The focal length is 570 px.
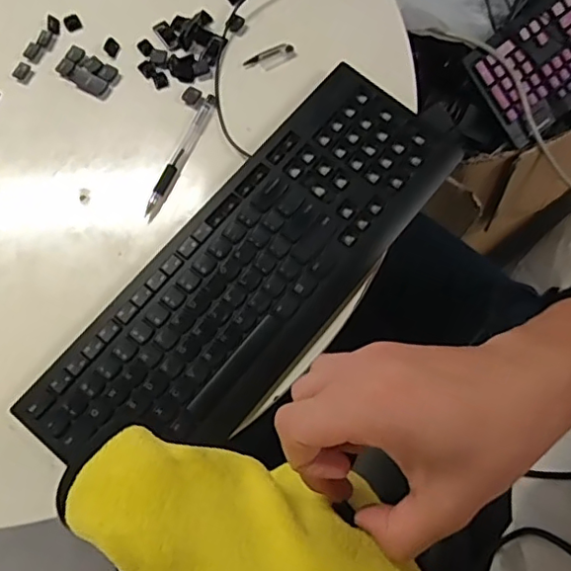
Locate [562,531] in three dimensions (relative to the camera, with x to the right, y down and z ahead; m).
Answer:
(0.182, 0.162, 0.377)

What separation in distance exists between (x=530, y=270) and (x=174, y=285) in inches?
32.95

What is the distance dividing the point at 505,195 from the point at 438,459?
26.99 inches

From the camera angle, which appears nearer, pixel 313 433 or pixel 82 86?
pixel 313 433

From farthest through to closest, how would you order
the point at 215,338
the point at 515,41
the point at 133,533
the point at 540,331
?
the point at 515,41, the point at 215,338, the point at 540,331, the point at 133,533

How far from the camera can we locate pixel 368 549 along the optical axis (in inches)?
11.58

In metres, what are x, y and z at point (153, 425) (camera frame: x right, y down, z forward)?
(-0.103, 0.109, 0.446)

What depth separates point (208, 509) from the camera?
28.0 cm

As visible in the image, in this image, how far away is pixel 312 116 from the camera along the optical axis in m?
0.525

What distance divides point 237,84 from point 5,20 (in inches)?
10.34

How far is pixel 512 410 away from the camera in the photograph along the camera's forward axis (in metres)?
0.274

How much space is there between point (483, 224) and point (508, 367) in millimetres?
734

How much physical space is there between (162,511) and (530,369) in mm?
194

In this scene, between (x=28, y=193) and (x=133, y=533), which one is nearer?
(x=133, y=533)

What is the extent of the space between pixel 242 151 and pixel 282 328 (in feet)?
0.560

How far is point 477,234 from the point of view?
101.1 cm

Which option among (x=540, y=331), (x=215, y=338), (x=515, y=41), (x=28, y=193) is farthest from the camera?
(x=515, y=41)

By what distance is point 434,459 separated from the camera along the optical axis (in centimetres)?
26.8

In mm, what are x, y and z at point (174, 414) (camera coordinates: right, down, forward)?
(-87, 101, 449)

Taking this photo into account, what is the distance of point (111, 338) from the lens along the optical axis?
0.464 meters

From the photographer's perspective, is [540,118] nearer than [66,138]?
No

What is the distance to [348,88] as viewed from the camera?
53.5 centimetres

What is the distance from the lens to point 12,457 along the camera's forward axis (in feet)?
1.484
